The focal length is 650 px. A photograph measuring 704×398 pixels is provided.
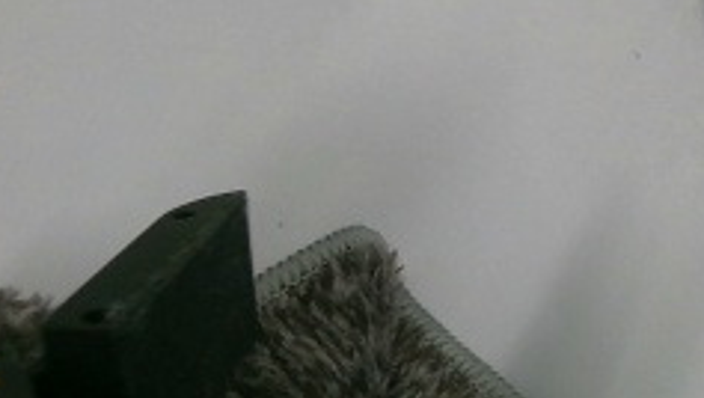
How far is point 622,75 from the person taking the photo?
0.177 meters

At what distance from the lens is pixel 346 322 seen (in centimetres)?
12.5

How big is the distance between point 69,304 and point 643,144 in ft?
0.484

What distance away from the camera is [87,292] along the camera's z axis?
0.242ft

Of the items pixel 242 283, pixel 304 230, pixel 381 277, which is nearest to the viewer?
pixel 242 283

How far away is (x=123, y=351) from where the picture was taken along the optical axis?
0.219 feet

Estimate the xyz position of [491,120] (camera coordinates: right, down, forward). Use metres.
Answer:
(0.038, -0.021, 0.171)

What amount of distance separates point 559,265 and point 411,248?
0.037 metres

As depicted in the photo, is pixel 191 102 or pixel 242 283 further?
pixel 191 102

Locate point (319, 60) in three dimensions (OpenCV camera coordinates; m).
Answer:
(-0.008, -0.038, 0.180)

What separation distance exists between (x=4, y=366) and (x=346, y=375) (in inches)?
2.04

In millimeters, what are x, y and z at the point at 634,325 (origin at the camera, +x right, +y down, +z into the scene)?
(67, 30, 146)

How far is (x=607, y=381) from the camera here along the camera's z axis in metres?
0.141

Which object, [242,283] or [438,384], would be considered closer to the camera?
[242,283]

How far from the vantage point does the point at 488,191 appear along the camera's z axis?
0.532 ft

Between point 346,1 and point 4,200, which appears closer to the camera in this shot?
point 4,200

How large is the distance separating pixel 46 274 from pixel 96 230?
0.55 inches

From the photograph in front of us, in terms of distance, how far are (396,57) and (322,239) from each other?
0.200ft

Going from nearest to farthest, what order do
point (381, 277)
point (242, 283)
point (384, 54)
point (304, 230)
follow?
point (242, 283)
point (381, 277)
point (304, 230)
point (384, 54)

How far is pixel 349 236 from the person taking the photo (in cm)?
15.0

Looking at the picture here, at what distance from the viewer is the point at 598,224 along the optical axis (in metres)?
0.158

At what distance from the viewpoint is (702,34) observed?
0.184m
